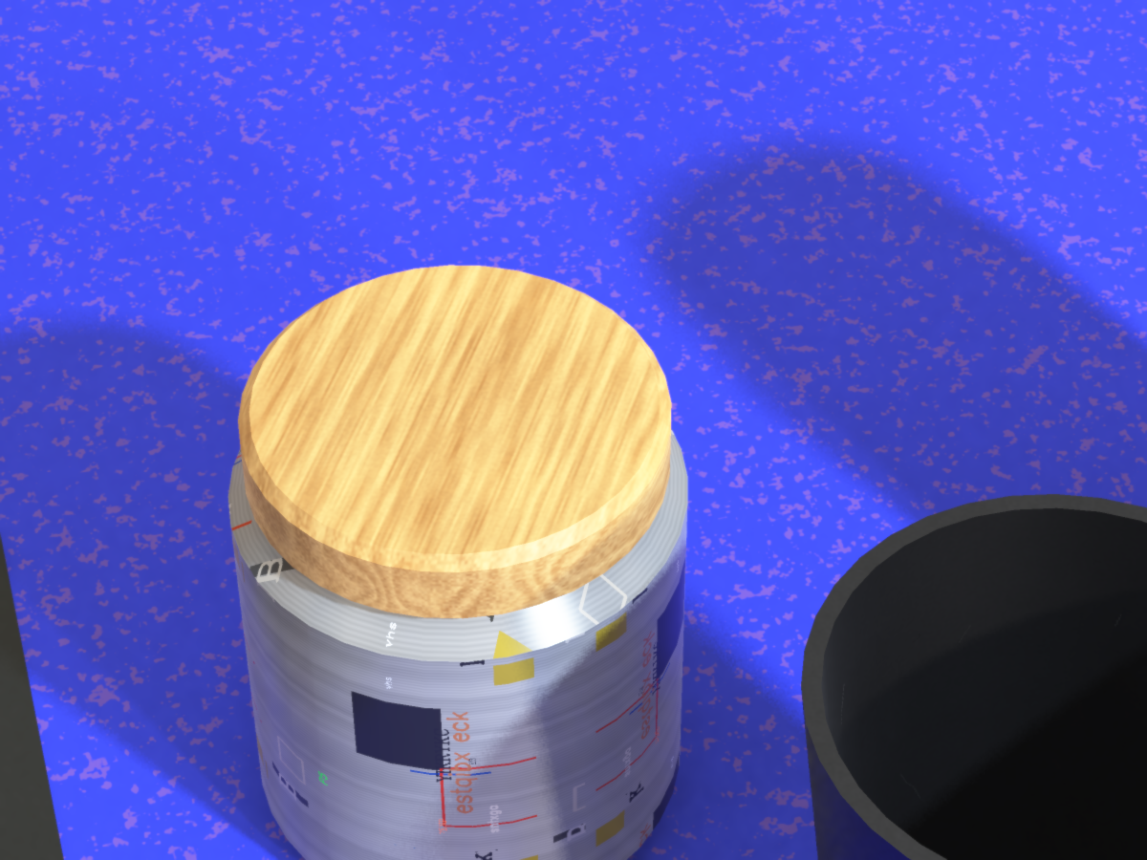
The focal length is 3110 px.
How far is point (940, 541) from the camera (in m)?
0.477
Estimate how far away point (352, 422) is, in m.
0.510
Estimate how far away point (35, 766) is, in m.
0.581
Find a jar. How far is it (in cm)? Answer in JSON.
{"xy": [462, 572], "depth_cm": 48.9}
